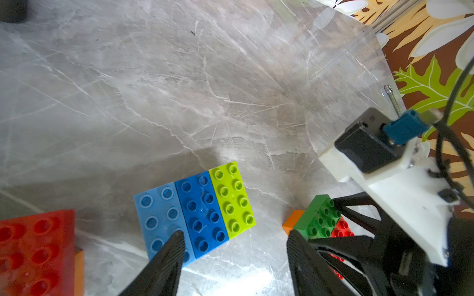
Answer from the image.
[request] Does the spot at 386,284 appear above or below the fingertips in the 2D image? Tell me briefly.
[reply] The spot at 386,284 appears below the fingertips in the 2D image.
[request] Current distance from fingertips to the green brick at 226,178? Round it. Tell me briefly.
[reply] 0.07 metres from the fingertips.
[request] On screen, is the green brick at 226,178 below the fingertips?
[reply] No.
